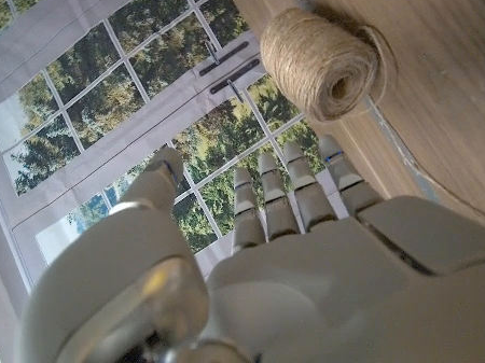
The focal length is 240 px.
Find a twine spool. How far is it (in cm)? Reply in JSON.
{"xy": [318, 60], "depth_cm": 18.8}
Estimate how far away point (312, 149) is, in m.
0.513
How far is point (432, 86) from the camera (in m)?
0.164
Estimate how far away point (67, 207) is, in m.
0.581
